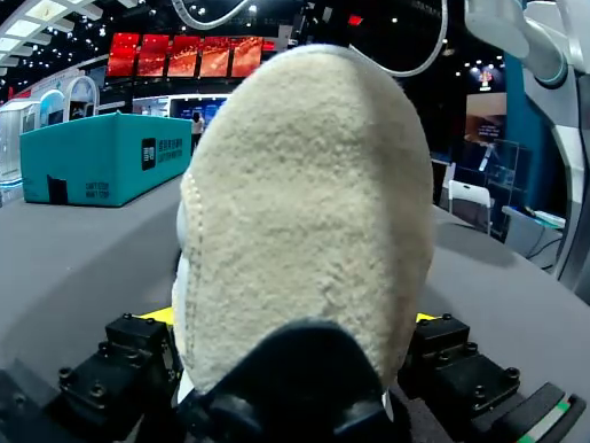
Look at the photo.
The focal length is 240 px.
> What is the depth separation between the surface at 119,126 and the surface at 489,217, the farther of the two?
121.9 centimeters.
> is the surface at 94,280 further away than 7 centimeters from cam
Yes.
> Work out how far the surface at 489,220 is from the surface at 272,24.
571.2 centimeters.
> Which one is more distant from the lens: the surface at 272,24 or the surface at 100,187?
The surface at 272,24.
